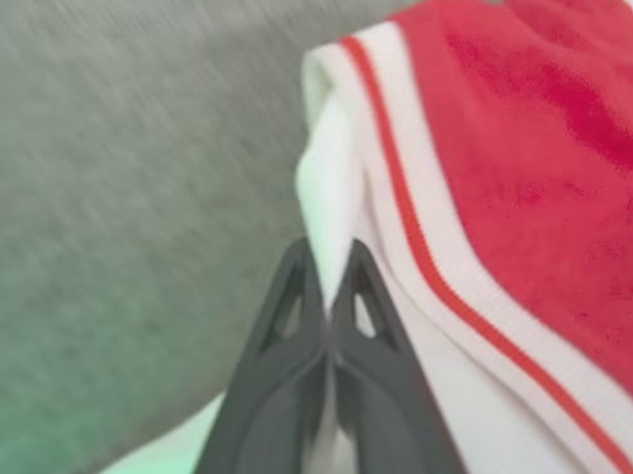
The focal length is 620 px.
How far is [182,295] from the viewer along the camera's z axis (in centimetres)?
11.9

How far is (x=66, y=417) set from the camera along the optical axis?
11.0 cm

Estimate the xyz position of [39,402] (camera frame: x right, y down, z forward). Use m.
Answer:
(-0.047, 0.028, 0.109)

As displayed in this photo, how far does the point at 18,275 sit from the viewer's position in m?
0.11

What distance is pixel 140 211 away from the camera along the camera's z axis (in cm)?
12.0

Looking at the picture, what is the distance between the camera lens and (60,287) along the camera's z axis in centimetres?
11.3

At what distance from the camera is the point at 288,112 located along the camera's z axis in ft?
0.43

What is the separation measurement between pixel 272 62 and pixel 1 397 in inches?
3.24

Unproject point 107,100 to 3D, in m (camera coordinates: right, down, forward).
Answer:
(-0.041, -0.027, 0.122)

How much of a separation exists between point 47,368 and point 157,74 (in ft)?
0.20

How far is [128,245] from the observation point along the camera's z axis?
0.12 meters

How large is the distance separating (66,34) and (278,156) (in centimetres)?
4.8

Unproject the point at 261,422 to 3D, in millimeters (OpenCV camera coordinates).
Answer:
(-6, 21, 72)

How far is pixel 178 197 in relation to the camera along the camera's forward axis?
0.401 ft

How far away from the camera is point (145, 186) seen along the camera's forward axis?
121 millimetres
